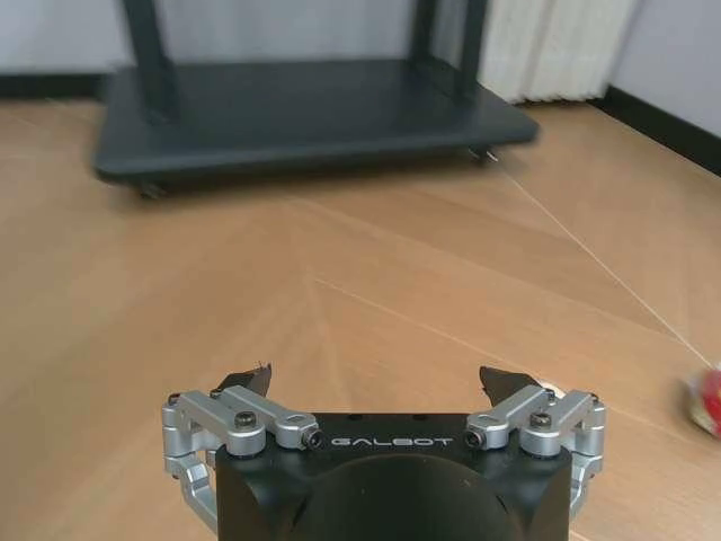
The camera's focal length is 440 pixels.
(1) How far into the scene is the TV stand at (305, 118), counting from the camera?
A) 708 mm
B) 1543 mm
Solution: A
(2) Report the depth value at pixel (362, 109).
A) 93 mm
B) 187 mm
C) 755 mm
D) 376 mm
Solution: C
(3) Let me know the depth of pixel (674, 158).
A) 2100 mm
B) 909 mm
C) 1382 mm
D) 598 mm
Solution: B
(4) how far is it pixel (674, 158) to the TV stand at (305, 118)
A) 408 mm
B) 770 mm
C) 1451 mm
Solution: B
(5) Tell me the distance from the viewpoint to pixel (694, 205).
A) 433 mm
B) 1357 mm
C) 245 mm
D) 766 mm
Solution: D
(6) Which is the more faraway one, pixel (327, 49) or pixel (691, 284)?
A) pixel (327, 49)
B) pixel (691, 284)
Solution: A
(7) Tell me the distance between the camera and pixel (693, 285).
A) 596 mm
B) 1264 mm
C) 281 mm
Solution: A
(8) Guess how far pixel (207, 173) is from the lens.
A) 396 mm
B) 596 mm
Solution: B
